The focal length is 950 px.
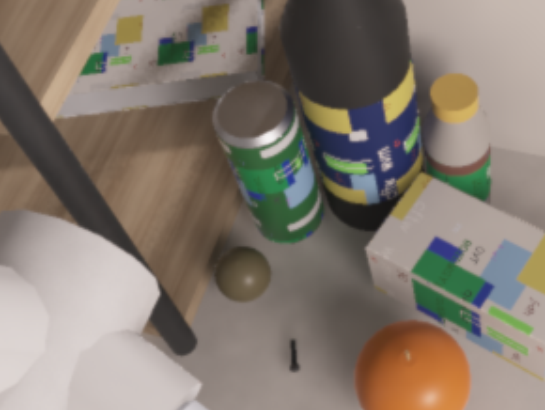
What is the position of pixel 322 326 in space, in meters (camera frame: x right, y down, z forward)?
(0.035, 0.085, 0.666)

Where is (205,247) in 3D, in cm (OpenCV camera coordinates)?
(-4.8, 3.1, 70.0)

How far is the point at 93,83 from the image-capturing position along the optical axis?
2.511ft

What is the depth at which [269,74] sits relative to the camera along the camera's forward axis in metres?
0.773

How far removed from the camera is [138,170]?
749 mm

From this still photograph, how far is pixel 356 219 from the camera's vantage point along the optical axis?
2.253 ft

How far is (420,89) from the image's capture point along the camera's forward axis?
0.686m

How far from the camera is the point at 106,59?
77.6 centimetres

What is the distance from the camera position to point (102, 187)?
747 mm

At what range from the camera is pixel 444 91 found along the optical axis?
0.593 meters
